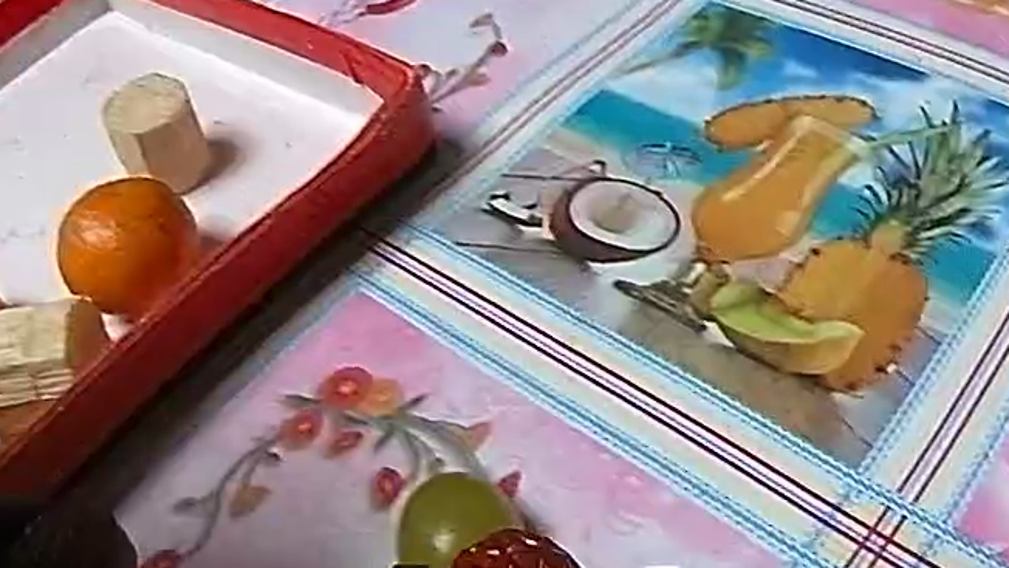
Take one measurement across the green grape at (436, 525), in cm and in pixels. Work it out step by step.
True size ≈ 2.2 cm
Opposite edges: (395, 553), (494, 487)
Size in pixels = √((494 − 395)² + (553 − 487)²) = 119 px
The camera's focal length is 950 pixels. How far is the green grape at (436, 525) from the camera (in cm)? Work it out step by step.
Distance from the camera = focal length × true size / size in pixels = 950 × 2.2 / 119 = 17.6 cm
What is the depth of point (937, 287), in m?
0.205
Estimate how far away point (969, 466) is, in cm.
17.6
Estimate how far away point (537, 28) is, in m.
0.298
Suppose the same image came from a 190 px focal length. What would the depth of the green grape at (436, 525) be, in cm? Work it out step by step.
Distance from the camera = focal length × true size / size in pixels = 190 × 2.2 / 119 = 3.5 cm
